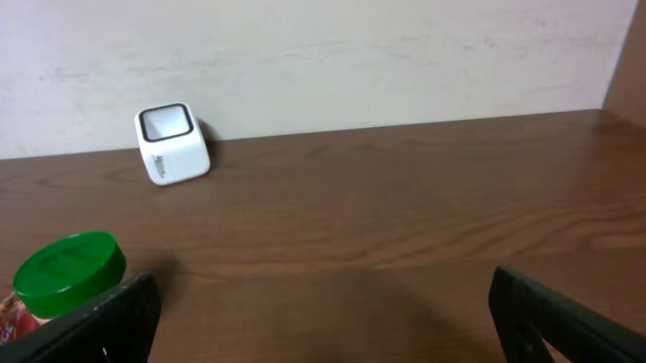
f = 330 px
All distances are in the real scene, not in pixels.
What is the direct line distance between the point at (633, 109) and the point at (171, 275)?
0.742 m.

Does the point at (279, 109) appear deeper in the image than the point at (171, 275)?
Yep.

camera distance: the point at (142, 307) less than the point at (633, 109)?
Yep.

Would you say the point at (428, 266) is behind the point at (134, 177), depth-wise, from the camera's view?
Nope.

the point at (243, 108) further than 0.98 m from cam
Nope.

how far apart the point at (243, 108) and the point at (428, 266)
0.420 m.

